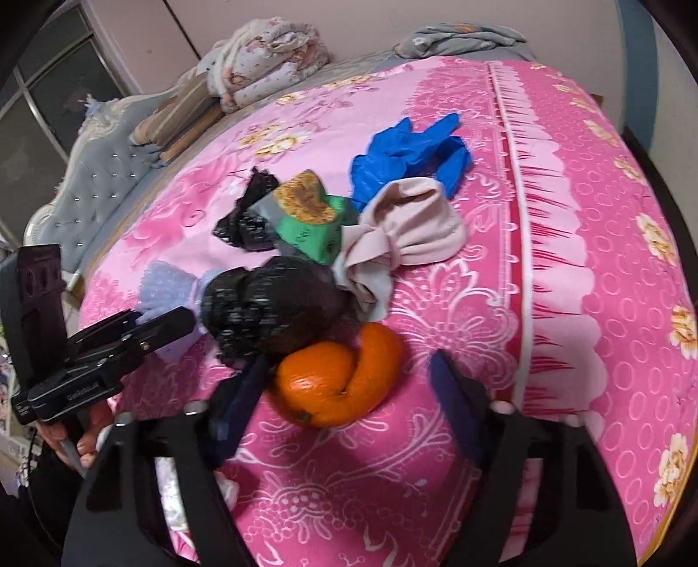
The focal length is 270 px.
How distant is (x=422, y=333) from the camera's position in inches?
4.90

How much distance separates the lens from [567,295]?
0.357ft

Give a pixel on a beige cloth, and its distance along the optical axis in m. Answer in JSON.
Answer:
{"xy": [410, 227], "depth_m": 0.138}

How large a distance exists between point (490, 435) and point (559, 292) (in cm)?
9.6

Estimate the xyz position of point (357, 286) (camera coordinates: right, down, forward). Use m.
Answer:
(0.003, 0.002, 0.130)

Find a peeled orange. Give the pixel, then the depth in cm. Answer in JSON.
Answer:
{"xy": [331, 384], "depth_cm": 9.8}

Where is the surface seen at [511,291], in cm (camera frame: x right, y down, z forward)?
(8.4, 0.4, 12.2)

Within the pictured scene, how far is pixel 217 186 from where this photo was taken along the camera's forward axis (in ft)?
1.200

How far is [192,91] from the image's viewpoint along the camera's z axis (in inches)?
42.21

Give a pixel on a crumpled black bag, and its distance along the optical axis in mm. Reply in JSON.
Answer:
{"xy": [271, 305], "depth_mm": 98}

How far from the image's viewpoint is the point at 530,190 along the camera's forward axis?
0.156m

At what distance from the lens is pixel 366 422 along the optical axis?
106 millimetres

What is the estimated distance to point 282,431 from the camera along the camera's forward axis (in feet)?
0.373

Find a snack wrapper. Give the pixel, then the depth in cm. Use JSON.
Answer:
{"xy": [309, 217], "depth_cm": 15.7}

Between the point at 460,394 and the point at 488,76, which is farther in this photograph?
the point at 488,76

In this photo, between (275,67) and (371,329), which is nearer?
(371,329)

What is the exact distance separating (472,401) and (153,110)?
7.333 ft

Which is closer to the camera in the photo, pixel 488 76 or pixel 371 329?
pixel 371 329

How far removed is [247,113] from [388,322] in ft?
4.459

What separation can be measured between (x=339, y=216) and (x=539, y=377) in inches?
5.87

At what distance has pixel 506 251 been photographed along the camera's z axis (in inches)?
5.42
